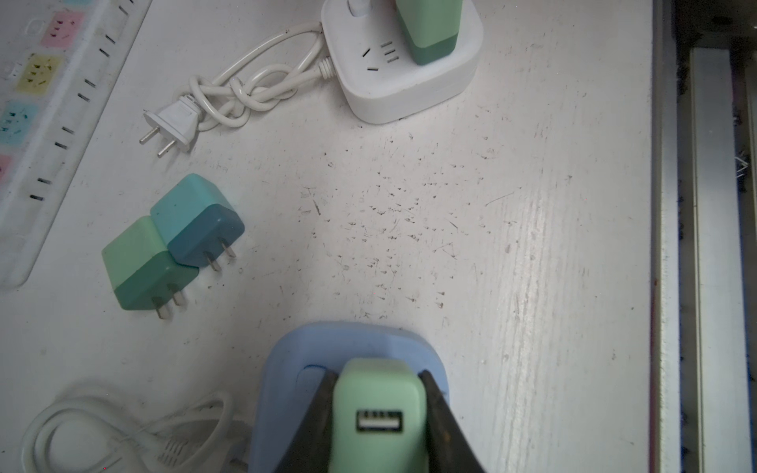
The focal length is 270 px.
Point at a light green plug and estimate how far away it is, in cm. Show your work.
Location: (379, 393)
Edge pixels: (332, 415), (426, 415)
Apparent span = 426 − 332 = 94 px
Actual span ≈ 2.5 cm
Depth = focal length × actual span ÷ apparent span = 270 × 2.5 ÷ 94 = 7.2 cm
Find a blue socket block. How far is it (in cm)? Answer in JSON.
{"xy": [195, 219], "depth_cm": 17.0}
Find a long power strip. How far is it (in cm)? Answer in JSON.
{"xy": [64, 58], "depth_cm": 21.6}
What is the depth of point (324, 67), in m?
0.190
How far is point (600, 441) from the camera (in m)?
0.139
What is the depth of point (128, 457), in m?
0.161
